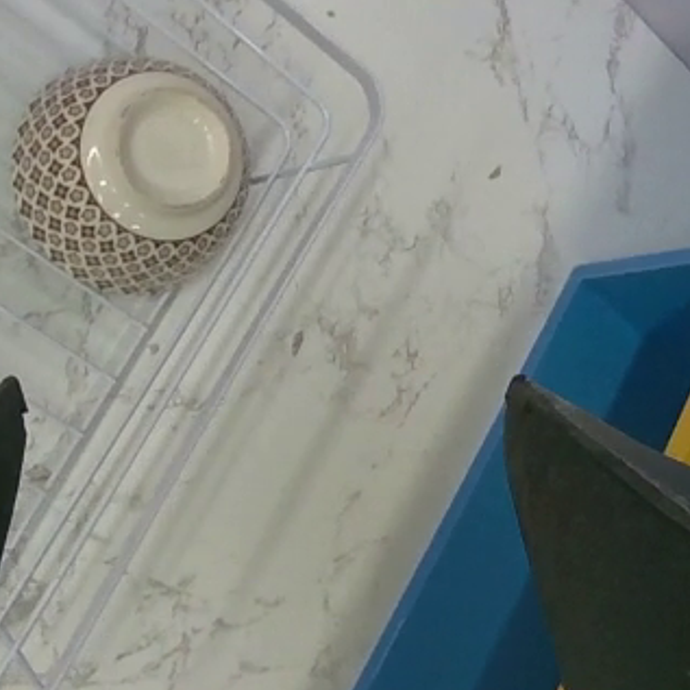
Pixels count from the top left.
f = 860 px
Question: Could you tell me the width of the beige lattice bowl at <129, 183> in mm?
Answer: Roughly 103 mm

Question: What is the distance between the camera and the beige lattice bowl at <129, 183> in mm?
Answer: Roughly 353 mm

